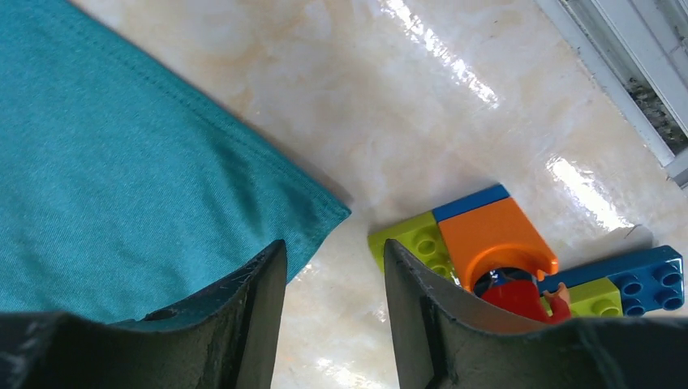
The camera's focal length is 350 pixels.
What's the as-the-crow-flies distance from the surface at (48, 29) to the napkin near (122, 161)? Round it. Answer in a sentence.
The segment joining the surface at (48, 29) and the napkin near (122, 161) has a length of 5 cm.
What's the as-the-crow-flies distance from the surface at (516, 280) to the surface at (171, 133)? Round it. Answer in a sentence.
The segment joining the surface at (516, 280) and the surface at (171, 133) has a length of 16 cm.
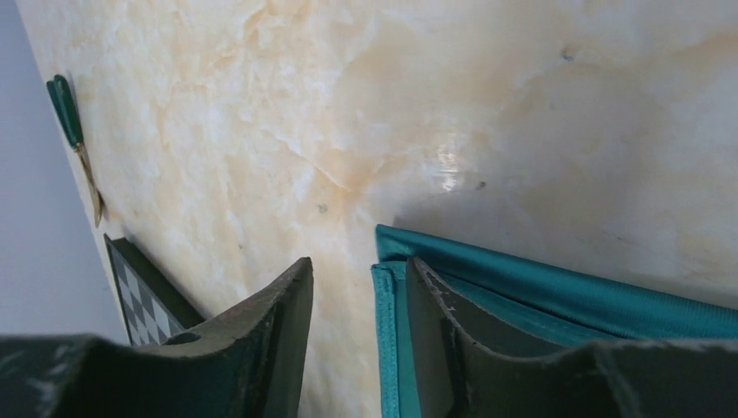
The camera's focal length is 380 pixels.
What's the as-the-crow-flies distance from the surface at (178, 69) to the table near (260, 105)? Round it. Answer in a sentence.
The segment joining the surface at (178, 69) and the table near (260, 105) has a length of 9 cm.
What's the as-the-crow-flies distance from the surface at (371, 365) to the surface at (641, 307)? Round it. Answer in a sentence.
The segment joining the surface at (371, 365) and the surface at (641, 307) has a length of 14 cm.
